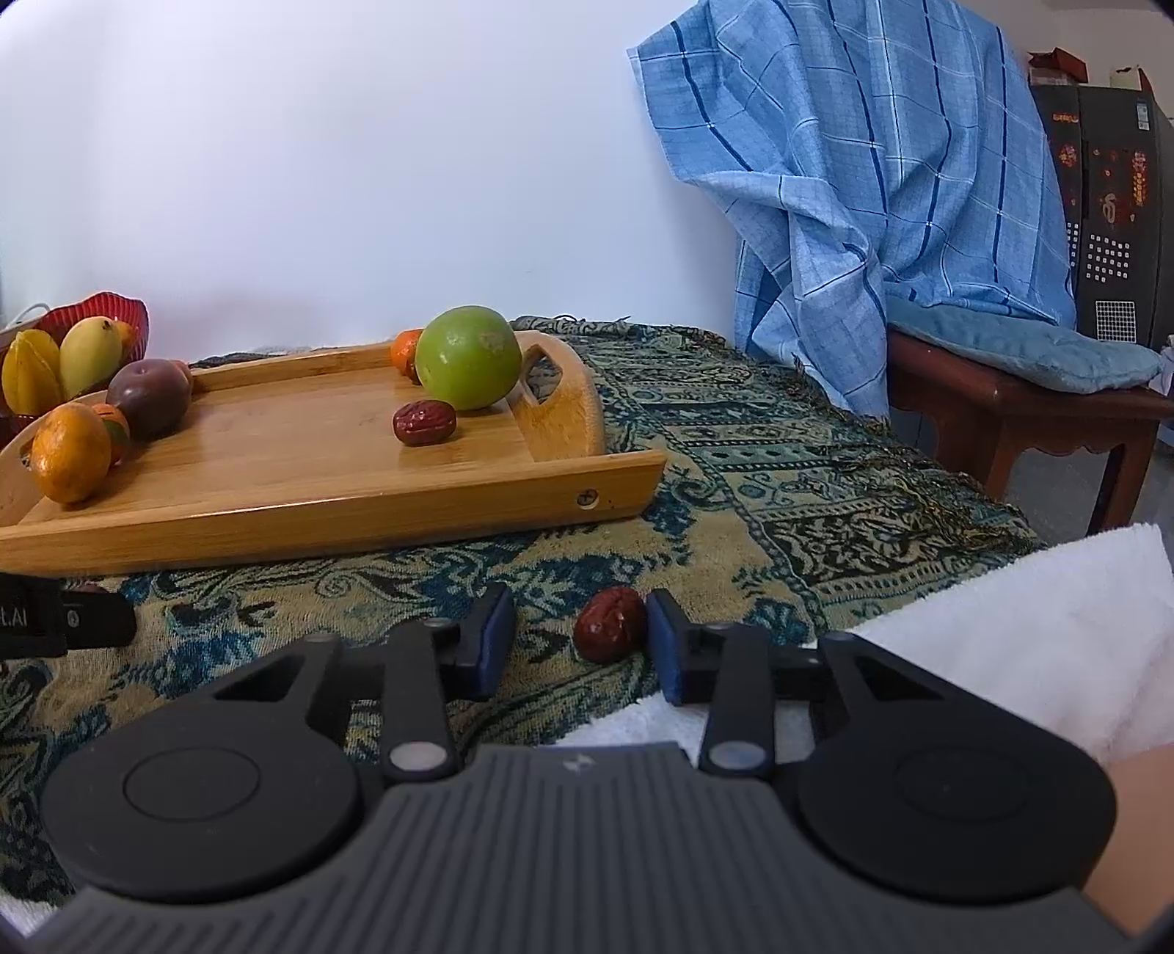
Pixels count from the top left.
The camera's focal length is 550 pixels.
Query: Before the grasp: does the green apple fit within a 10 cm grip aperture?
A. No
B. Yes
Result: B.
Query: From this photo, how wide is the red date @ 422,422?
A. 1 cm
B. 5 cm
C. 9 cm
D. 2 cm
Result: D.
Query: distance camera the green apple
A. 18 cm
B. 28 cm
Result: B.
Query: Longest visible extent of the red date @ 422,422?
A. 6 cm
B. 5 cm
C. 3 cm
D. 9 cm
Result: C.
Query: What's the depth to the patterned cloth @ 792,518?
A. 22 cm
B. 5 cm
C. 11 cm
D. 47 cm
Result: A.
